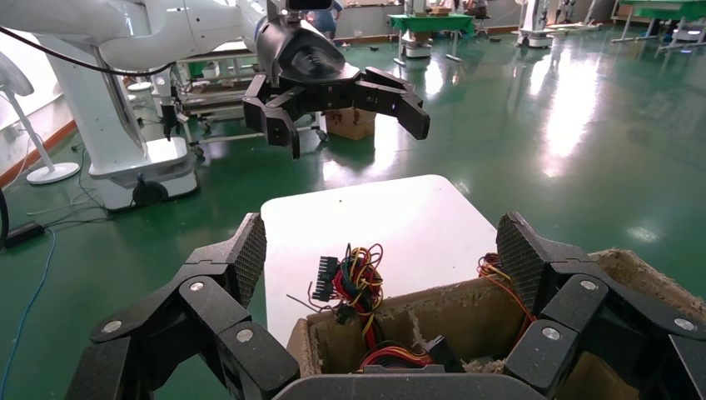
[request] what depth is the surface at (x=235, y=101) at
A rough figure will do.
[reply] 9 ft
[request] What's the camera depth reading for the surface at (x=614, y=185)? A rough figure will do.
[reply] 7 ft
[request] What depth would a depth sensor at the camera report for the surface at (x=379, y=138)? A rough figure will do.
[reply] 9 ft
[request] What's the z-distance of the surface at (x=8, y=125) from the camera? A rough figure will do.
[reply] 9 ft
[request] which one closer to camera, the surface at (x=98, y=251) or the surface at (x=588, y=62)?
[reply] The surface at (x=98, y=251)
[request] how far between the surface at (x=588, y=62) and the surface at (x=375, y=172)
A rough figure will do.
[reply] 12 ft
[request] how far the surface at (x=8, y=125) from the surface at (x=235, y=101)
A rough figure will do.
[reply] 6 ft
